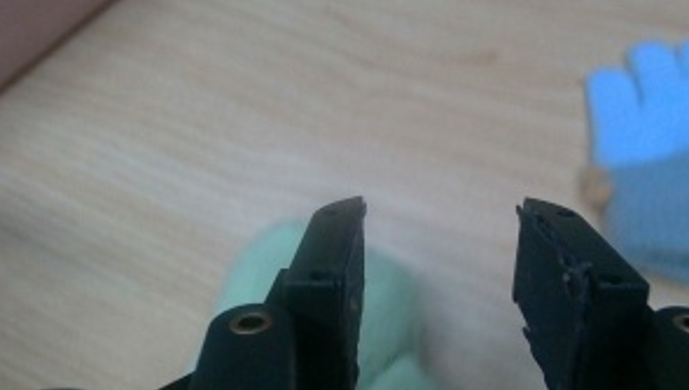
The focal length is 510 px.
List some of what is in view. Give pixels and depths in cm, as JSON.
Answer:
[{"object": "pink tub", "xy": [3, 10], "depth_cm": 26.1}]

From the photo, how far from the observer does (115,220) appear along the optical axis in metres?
0.217

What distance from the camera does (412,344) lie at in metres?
0.148

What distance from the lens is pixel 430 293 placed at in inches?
6.96

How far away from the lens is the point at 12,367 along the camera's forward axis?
18.5 centimetres

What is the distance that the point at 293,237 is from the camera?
0.558 ft

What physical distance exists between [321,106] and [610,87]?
0.424 feet

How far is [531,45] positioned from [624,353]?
0.683 feet

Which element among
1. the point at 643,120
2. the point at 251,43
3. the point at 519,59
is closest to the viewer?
the point at 643,120

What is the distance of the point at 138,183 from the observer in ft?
0.747

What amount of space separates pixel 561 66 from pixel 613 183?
7.7 centimetres

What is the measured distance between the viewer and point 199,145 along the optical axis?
236 mm

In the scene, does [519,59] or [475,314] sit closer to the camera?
[475,314]

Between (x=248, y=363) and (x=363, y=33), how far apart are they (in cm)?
23.0

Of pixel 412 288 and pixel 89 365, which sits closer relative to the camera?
pixel 412 288

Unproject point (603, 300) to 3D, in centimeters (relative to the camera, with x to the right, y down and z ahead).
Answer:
(3.5, 1.4, 6.5)

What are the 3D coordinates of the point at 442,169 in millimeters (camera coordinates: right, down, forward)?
(41, -10, 208)

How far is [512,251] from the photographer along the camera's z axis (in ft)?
0.592
